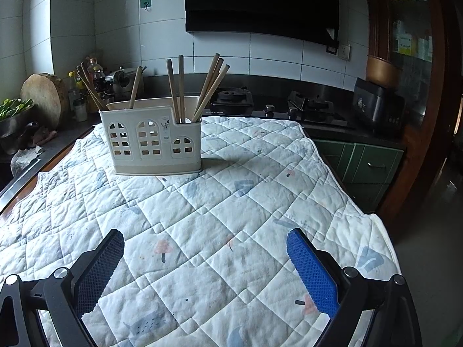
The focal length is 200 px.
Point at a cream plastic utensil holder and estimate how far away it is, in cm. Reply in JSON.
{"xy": [147, 144], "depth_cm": 37.1}
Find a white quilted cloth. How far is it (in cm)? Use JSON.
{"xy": [203, 289], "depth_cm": 21.2}
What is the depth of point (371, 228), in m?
0.22
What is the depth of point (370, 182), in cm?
78.6
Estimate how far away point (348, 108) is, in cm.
103.9
